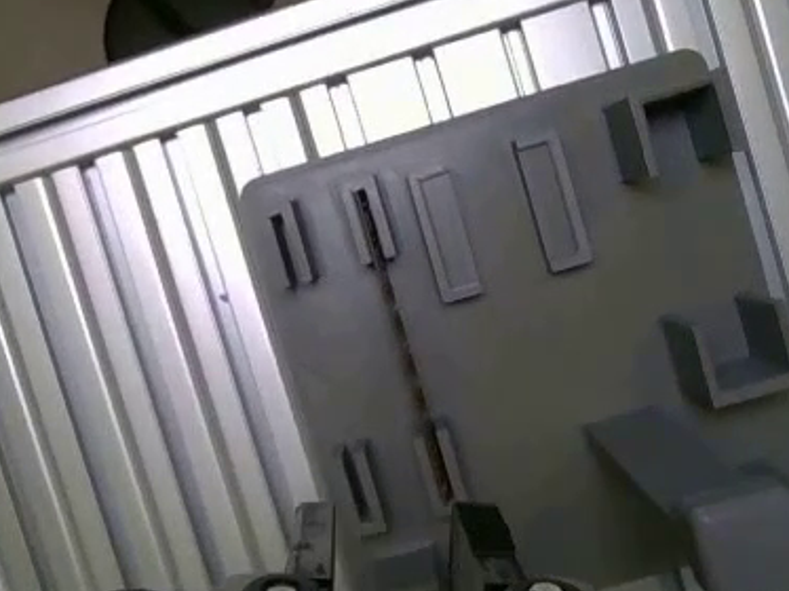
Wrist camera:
Is the width of the grey fixture tray at (606, 359) greater than 100 mm? Return JSON.
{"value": true}
Identify the direction, left or right, in which the grey fixture tray at (606, 359) must move to be horizontally centred in the picture. Return JSON.
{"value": "left"}
